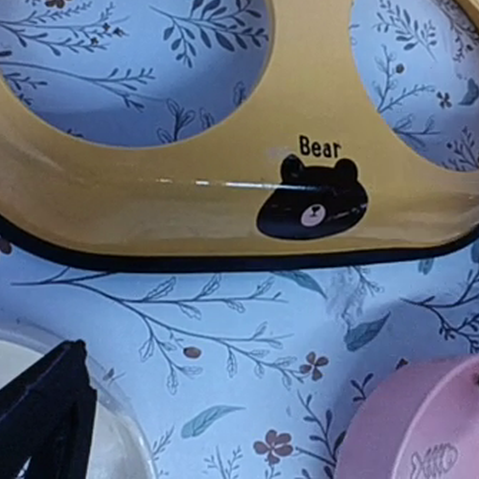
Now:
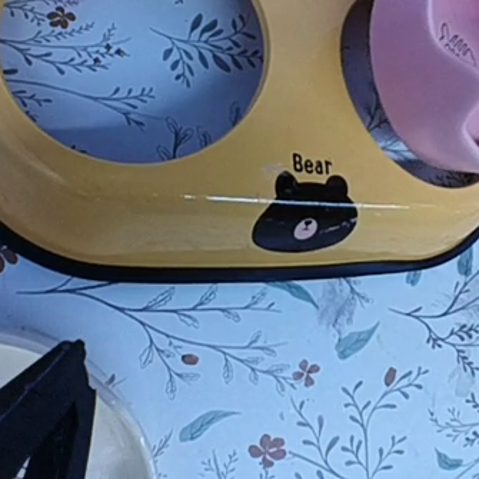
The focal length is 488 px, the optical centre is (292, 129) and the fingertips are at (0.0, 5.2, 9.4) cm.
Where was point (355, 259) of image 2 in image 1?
[365, 246]
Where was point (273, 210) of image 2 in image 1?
[279, 196]
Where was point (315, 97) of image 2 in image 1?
[323, 77]
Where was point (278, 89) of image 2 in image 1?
[283, 68]
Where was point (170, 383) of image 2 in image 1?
[172, 378]
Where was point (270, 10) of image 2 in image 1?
out of view
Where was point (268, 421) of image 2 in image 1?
[274, 416]
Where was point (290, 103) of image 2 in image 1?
[297, 83]
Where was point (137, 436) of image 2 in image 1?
[136, 435]
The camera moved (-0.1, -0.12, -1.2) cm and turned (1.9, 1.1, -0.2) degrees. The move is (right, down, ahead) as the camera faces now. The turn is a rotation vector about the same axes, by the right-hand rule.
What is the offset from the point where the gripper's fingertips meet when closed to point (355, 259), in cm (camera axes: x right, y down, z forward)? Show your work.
Same point in image 1: (365, 246)
Lens distortion: small
Without the rotation = (365, 246) rotated by (-1.9, -1.1, 0.2) degrees = (356, 263)
Parallax in y = 263 - 259 = 4 px, too small to triangulate
Depth ≈ 25.6 cm
Right of the camera ≈ 3.4 cm
Down from the camera ≈ 7.0 cm
From the fingertips = (right, down, depth) - fingertips = (3.4, 7.0, 25.6) - (0.0, 5.2, 9.4) = (3.4, 1.8, 16.2) cm
Between the fingers? no
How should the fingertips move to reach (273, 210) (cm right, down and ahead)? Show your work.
Same point in image 1: (279, 196)
Lens distortion: small
Without the rotation = (279, 196) rotated by (-1.9, -1.1, 0.2) degrees = (269, 213)
Parallax in x = 269 - 273 = -4 px, too small to triangulate
Depth ≈ 21.1 cm
Right of the camera = (x - centre x) * depth / focal length = (273 - 292) * 21.1 / 488 = -0.8 cm
Down from the camera = (y - centre y) * depth / focal length = (210 - 129) * 21.1 / 488 = 3.5 cm
From the fingertips = (right, down, depth) - fingertips = (-0.8, 3.5, 21.1) - (0.0, 5.2, 9.4) = (-0.8, -1.7, 11.7) cm
Between the fingers? no
